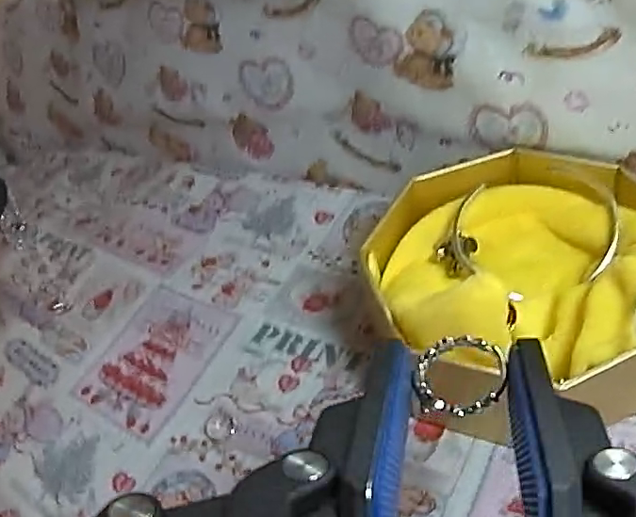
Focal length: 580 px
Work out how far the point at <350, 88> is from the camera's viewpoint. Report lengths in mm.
It's 273 millimetres away.
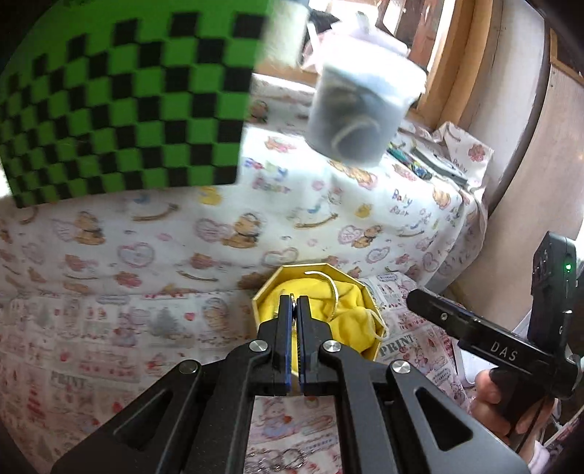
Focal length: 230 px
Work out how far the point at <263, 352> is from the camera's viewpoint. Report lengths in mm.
It's 72 millimetres away.
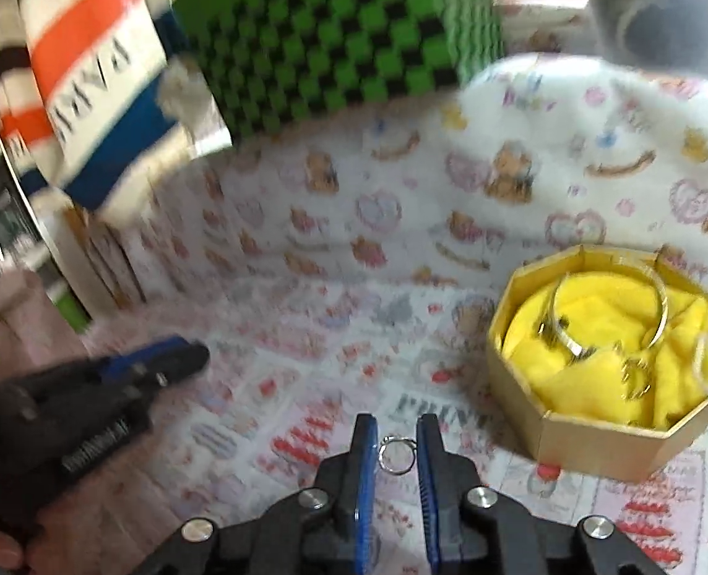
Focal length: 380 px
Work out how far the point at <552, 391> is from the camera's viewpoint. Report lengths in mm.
It's 120 millimetres away.
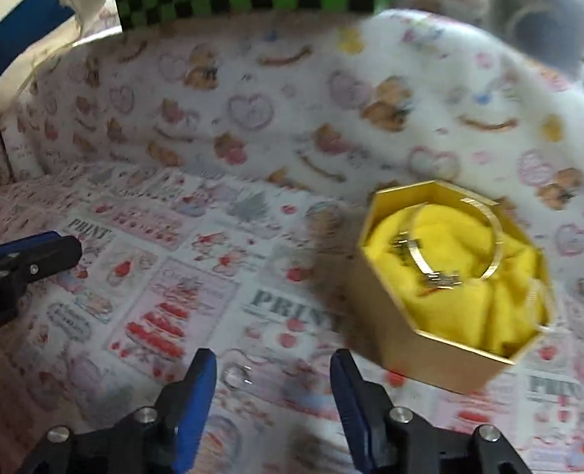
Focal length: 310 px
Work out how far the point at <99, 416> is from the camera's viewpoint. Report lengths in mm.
It's 111 millimetres away.
